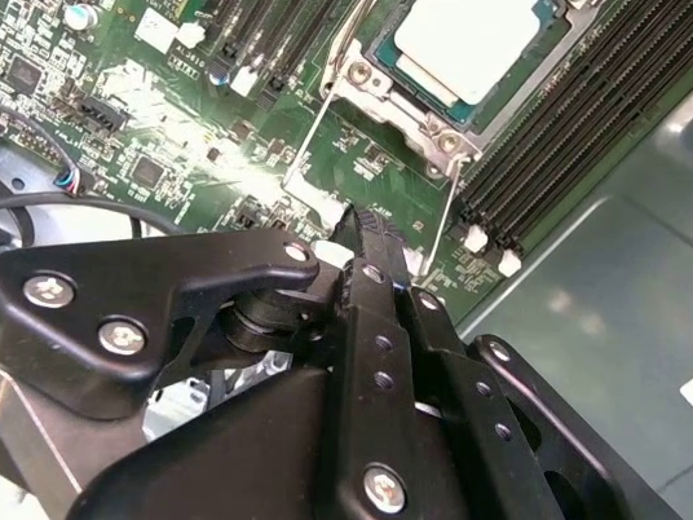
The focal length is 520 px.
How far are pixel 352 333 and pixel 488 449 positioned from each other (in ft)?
0.10

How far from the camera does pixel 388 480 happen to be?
6.3cm

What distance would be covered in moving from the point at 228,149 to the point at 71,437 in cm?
17.0

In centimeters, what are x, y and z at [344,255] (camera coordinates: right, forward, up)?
(-0.1, 13.9, 0.1)

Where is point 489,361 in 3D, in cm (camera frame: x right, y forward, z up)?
(3.2, 11.5, -2.3)

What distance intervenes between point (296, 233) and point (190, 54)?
0.282 feet

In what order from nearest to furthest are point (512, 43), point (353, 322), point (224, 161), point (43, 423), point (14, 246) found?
point (43, 423)
point (353, 322)
point (512, 43)
point (224, 161)
point (14, 246)

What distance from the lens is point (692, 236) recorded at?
176 mm

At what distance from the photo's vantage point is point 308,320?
0.369 ft

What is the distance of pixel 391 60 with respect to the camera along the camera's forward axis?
0.645 feet

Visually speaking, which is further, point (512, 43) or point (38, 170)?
point (38, 170)

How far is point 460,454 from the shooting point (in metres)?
0.08

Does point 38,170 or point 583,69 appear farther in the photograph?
point 38,170

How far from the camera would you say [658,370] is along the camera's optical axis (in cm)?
15.9

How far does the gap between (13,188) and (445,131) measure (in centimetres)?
19.4

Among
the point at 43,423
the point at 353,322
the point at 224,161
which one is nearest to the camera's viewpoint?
the point at 43,423

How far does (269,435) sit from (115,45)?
0.602 feet

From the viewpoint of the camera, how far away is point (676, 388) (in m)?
0.15

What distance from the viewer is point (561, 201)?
0.756 feet

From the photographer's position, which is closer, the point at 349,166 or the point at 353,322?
the point at 353,322

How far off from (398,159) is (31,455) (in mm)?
182

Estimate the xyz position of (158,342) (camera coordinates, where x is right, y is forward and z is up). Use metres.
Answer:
(-0.026, 0.070, -0.011)

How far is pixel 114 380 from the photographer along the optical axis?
0.207 feet
